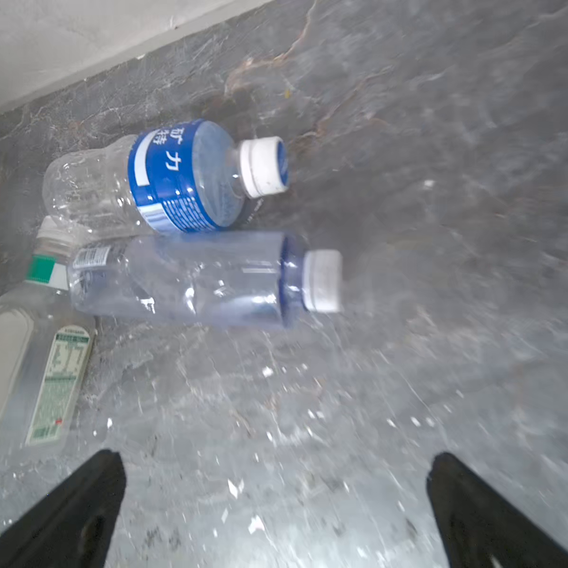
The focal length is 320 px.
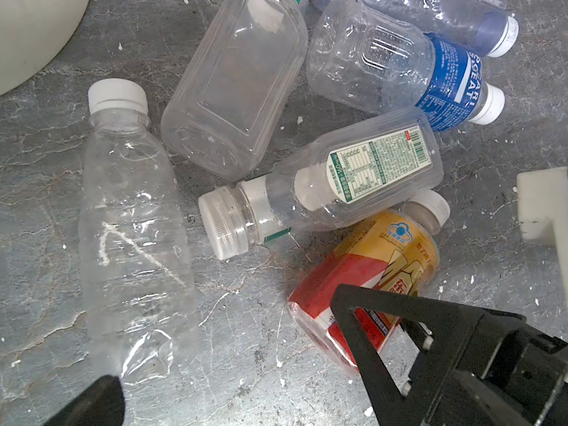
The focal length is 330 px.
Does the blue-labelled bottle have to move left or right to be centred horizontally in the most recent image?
Left.
